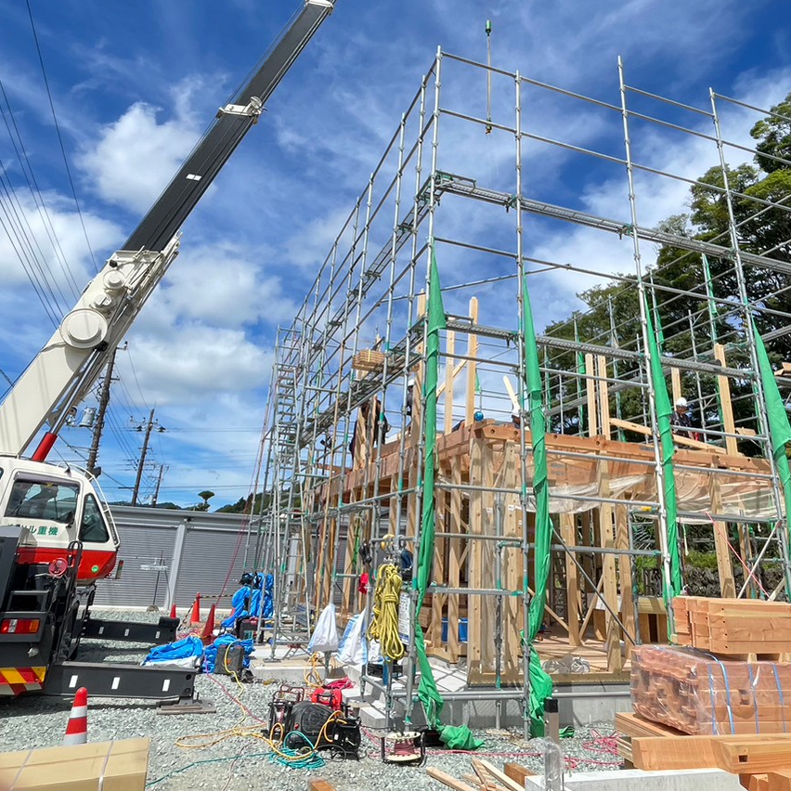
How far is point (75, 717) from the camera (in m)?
4.570
